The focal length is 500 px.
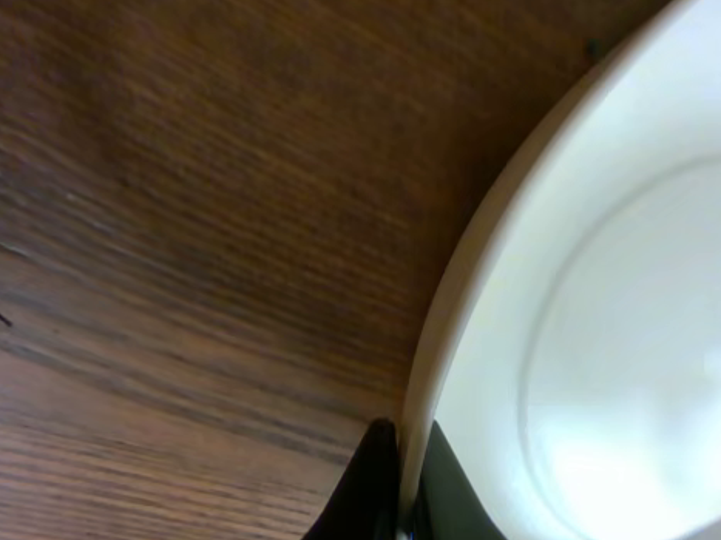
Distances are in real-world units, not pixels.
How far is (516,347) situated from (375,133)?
5.7 cm

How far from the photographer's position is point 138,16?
96 mm

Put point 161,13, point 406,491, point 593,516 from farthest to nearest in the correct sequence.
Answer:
1. point 593,516
2. point 161,13
3. point 406,491

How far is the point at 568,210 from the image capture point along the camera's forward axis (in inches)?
4.18

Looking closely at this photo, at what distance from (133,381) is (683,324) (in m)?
0.129

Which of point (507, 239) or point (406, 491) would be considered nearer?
point (406, 491)

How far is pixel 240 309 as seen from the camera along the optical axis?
0.109 m

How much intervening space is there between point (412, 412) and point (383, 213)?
0.045 metres

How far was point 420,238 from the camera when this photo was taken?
112mm

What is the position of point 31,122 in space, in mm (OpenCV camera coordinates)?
(-60, -27, 97)

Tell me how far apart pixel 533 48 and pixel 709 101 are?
4.1cm

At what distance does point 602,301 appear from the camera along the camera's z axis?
0.372 ft

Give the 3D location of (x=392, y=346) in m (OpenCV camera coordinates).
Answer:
(0.008, 0.018, 0.116)

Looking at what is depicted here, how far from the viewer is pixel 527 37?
107 millimetres

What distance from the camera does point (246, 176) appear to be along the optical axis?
10.4 cm

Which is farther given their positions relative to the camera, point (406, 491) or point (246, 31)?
point (246, 31)

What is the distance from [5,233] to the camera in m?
0.100

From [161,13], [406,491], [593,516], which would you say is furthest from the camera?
[593,516]

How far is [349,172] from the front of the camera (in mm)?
107

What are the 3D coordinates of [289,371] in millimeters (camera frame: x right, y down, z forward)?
(-15, 23, 114)

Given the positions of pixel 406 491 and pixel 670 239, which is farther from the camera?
pixel 670 239

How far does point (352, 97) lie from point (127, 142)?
0.044m

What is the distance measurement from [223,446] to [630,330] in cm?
10.0
